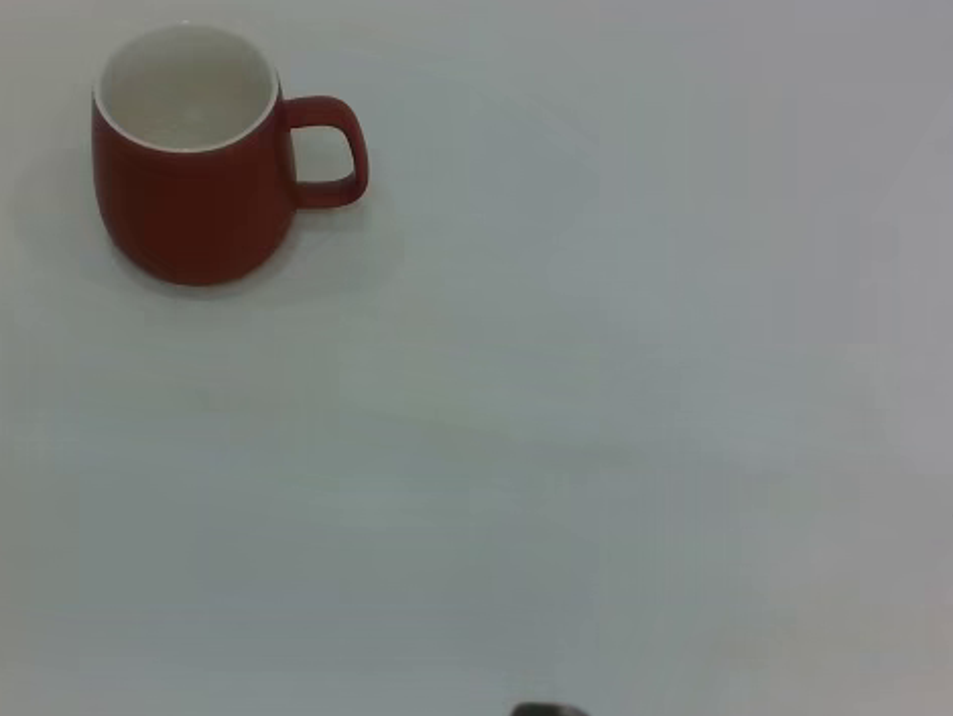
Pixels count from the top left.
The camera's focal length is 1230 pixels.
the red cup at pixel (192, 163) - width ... 10 cm
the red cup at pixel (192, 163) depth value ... 50 cm
